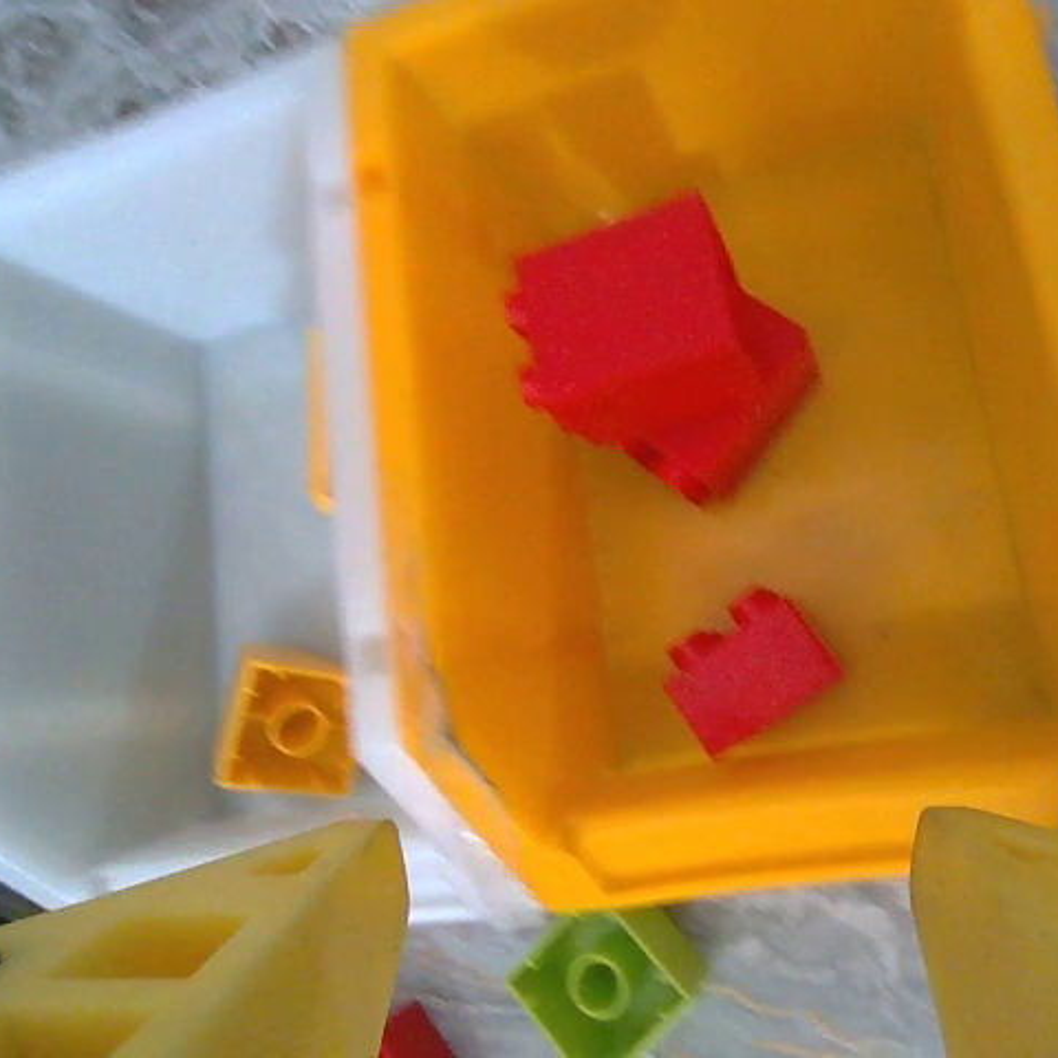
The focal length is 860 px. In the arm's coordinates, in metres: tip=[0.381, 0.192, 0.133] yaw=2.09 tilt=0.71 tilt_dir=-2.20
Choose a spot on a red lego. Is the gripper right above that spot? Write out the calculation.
Red lego: at (741, 682)
Where the gripper would land: (780, 790)
Error right in the image ≈ -0.008 m
Error up in the image ≈ 0.020 m
Image right, in the arm's axes = (cos(yaw), sin(yaw)) = (cos(2.09), sin(2.09)) = (-0.496, 0.868)
Image up, in the arm's axes = (-sin(yaw), cos(yaw)) = (-0.868, -0.496)
Move = error right × image right + error up × image up = -0.008 × (-0.496, 0.868) + 0.020 × (-0.868, -0.496) = (-0.013, -0.017) m
New position = tip + move = (0.381, 0.192) + (-0.013, -0.017) = (0.368, 0.175) m
Length of the move = √((-0.013)² + (-0.017)²) = 0.021 m
Lined up (within 0.02 m)? 0.021 ≥ 0.02, so no
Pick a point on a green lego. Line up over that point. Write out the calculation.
Green lego: at (609, 979)
Where the gripper would land: (780, 790)
Error right in the image ≈ -0.045 m
Error up in the image ≈ -0.045 m
Image right, in the arm's axes = (cos(yaw), sin(yaw)) = (cos(2.09), sin(2.09)) = (-0.496, 0.868)
Image up, in the arm's axes = (-sin(yaw), cos(yaw)) = (-0.868, -0.496)
Move = error right × image right + error up × image up = -0.045 × (-0.496, 0.868) + (-0.045) × (-0.868, -0.496) = (0.061, -0.017) m
New position = tip + move = (0.381, 0.192) + (0.061, -0.017) = (0.442, 0.175) m
Length of the move = √(0.061² + (-0.017)²) = 0.063 m
Already lined up (within 0.02 m)? 0.063 ≥ 0.02, so no
